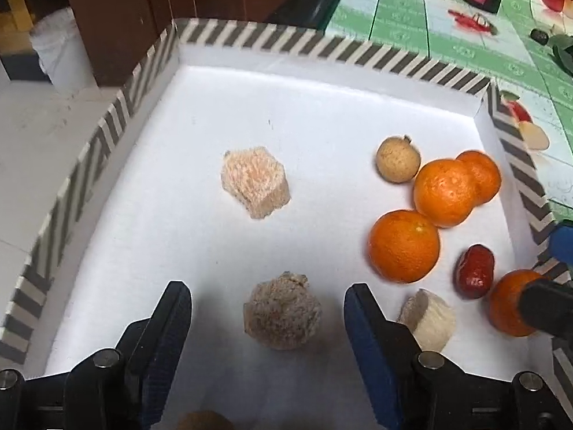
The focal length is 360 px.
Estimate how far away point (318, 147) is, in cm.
19.5
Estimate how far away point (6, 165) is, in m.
1.261
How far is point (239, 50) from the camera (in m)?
0.218
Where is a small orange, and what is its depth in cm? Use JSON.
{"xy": [403, 242], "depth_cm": 13.6}
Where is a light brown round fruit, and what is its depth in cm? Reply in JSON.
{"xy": [397, 156], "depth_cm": 17.0}
